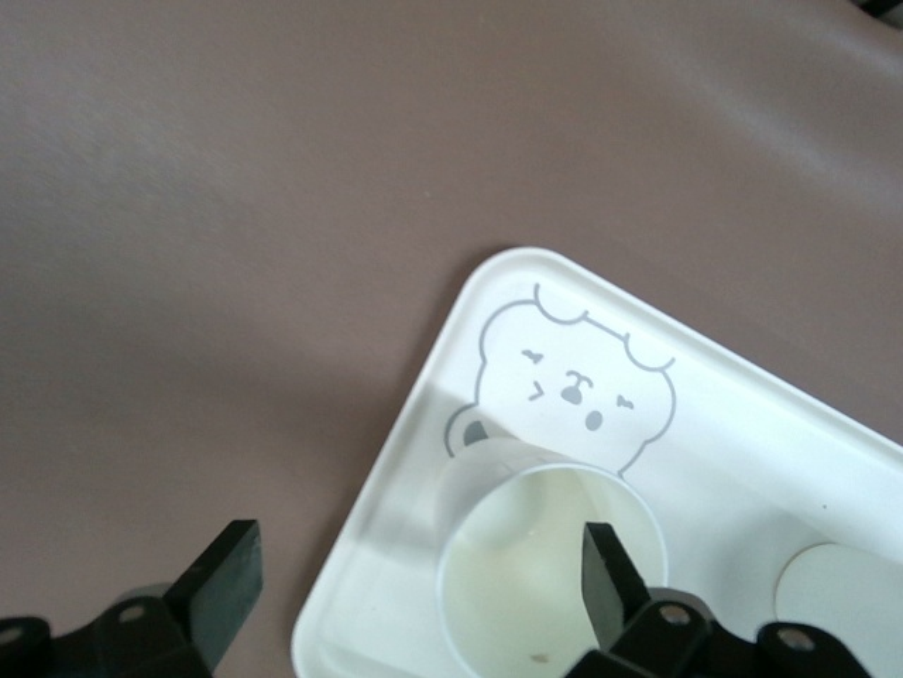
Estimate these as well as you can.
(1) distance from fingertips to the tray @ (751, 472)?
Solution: roughly 18.7 centimeters
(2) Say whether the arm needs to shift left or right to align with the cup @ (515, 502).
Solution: right
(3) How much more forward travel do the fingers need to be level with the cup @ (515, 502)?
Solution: roughly 7.3 centimeters
